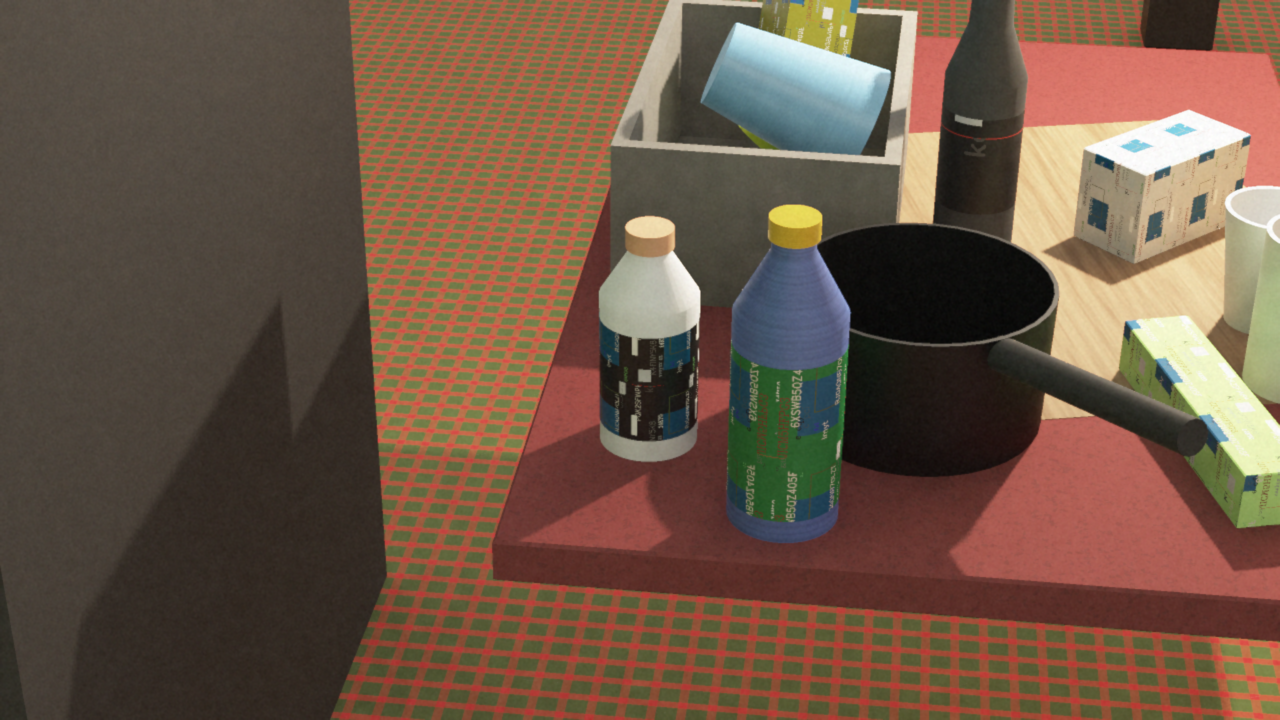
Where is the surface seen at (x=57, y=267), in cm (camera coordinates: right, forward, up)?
(-37.5, 136.7, 6.0)

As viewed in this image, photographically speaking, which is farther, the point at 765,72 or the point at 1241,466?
the point at 765,72

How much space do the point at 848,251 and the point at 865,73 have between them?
15.1 cm

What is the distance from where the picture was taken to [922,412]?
1302mm

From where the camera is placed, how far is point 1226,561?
49.19 inches

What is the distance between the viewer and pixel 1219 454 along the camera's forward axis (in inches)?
50.91

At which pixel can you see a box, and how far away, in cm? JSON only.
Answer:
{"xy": [1159, 185], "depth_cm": 156.0}

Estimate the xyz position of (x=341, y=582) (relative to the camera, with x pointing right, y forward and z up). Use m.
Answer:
(-0.307, 2.181, -0.229)

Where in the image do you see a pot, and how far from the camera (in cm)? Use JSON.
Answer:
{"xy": [970, 383], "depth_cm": 129.4}

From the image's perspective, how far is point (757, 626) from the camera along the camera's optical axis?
7.587 ft

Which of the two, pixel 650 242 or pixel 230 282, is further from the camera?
pixel 230 282

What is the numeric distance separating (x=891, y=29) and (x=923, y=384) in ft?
1.632

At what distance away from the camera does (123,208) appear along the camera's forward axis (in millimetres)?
1479

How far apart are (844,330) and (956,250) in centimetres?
23.9

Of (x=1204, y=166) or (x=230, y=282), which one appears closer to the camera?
(x=1204, y=166)

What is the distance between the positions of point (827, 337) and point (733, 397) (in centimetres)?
7.4

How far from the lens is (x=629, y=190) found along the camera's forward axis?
1.486 m

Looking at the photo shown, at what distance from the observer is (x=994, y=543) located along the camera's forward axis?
4.148ft

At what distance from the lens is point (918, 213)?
165.5cm
